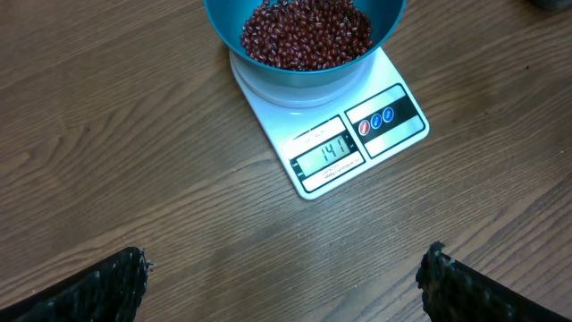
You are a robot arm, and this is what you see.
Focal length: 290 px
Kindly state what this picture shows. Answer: The picture shows a bowl of small, dark red, bean-like pieces on a digital kitchen scale, set on a wooden surface and viewed from above a pair of dark gripper fingers.
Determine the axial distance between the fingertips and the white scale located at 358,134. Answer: About 0.206m along the axis.
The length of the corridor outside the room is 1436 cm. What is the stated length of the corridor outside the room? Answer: 1436 cm.
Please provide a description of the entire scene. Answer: A digital scale stands on a brown wooden surface, supporting a blue-green bowl that contains many small, dark red, bean-like pieces. The scale has a display and a few small round buttons. Two dark gripper fingers are visible at the lower corners of the image.
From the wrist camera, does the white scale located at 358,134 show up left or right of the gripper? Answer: That's right.
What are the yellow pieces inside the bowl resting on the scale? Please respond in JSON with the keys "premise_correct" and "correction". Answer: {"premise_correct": false, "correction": "The pieces inside the bowl are dark red, not yellow; they are small and resemble beans."}
